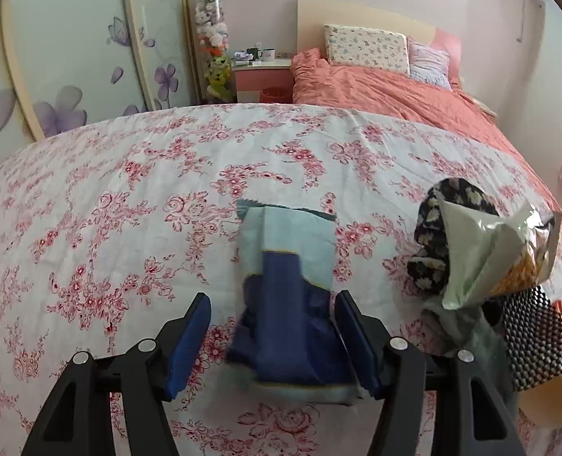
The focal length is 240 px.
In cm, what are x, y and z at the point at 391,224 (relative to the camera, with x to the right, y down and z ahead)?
(8.0, -0.3, 16.4)

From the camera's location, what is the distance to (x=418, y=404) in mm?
44

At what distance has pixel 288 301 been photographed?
0.094m

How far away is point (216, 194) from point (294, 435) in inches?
6.51

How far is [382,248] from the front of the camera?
0.151 metres

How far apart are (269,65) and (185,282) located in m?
1.820

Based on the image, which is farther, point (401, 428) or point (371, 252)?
point (371, 252)

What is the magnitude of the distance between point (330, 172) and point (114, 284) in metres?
0.184

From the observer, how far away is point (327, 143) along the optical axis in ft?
0.759

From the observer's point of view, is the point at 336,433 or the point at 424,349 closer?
the point at 336,433

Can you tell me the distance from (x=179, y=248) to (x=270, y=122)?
0.599 ft

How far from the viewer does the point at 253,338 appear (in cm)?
8.1

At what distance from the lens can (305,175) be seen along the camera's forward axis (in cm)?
19.6

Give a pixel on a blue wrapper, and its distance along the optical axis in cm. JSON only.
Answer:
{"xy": [289, 294], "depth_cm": 9.7}

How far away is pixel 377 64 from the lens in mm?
1442

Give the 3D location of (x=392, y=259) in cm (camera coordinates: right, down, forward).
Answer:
(7.1, 2.0, 14.5)

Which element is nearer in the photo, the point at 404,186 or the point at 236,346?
the point at 236,346

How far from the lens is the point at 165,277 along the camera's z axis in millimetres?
134
